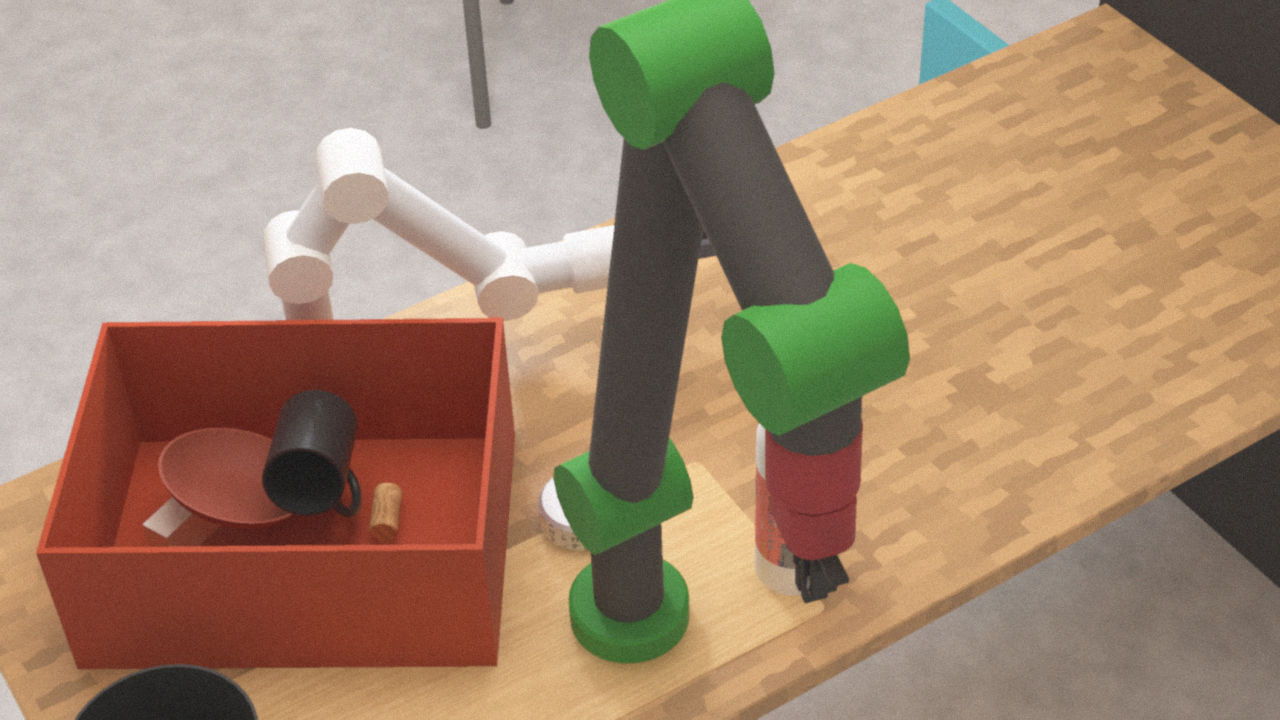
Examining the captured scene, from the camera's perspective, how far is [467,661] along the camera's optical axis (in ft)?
6.45

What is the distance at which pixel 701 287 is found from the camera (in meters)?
2.34

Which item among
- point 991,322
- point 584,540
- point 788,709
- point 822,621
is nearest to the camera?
point 584,540

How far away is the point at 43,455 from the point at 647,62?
2.02m

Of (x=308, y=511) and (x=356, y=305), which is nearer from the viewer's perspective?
(x=308, y=511)

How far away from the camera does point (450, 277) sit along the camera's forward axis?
340.6cm

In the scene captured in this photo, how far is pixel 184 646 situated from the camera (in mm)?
1955

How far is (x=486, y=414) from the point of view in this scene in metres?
2.15

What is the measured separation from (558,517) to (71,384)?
4.759 feet

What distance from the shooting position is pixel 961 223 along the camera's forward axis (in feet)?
7.89

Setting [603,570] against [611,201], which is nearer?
[603,570]

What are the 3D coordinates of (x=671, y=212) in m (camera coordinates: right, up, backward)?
(0.023, 0.106, -1.506)

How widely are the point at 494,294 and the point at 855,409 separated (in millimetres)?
795

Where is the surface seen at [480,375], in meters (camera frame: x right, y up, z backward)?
(-0.162, -0.016, -2.113)

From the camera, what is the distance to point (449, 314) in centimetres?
232.1

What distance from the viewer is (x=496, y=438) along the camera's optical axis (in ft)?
6.51

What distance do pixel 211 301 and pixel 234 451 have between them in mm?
1326
